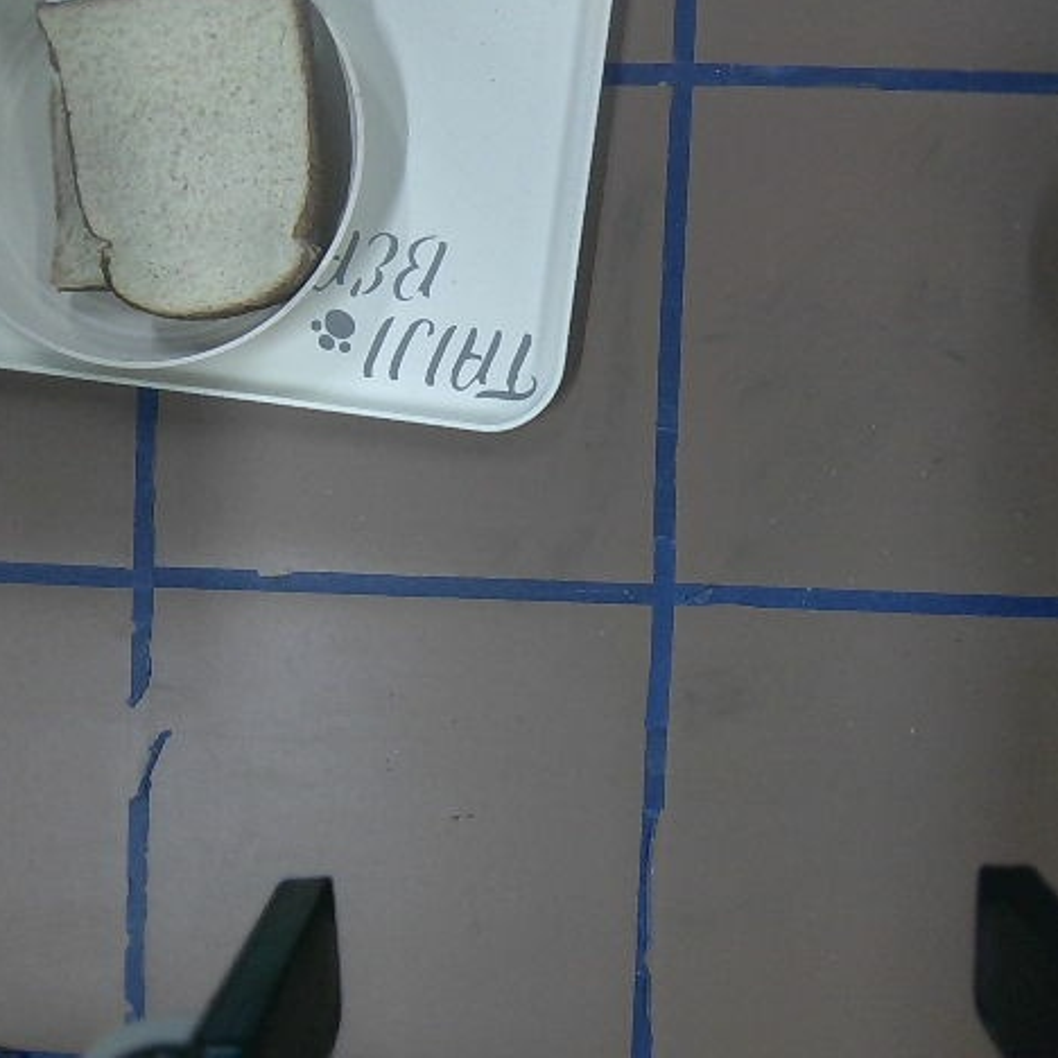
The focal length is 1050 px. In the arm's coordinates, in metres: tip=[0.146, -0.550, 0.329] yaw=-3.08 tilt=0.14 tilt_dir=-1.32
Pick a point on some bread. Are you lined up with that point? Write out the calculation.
Bread: pixel (188, 91)
Spot straight below the gripper: (620, 655)
Error right in the picture ≈ -0.182 m
Error up in the picture ≈ 0.253 m
Picture right, in the arm's axes = (cos(yaw), sin(yaw)) = (cos(-3.08), sin(-3.08)) = (-0.998, -0.062)
Picture up, in the arm's axes = (-sin(yaw), cos(yaw)) = (0.062, -0.998)
Move = error right × picture right + error up × picture up = -0.182 × (-0.998, -0.062) + 0.253 × (0.062, -0.998) = (0.197, -0.241) m
Goal = tip + move = (0.146, -0.550) + (0.197, -0.241) = (0.343, -0.791) m
Distance to move = √(0.197² + (-0.241)²) = 0.311 m
Lined up (within 0.02 m)? 0.311 ≥ 0.02, so no
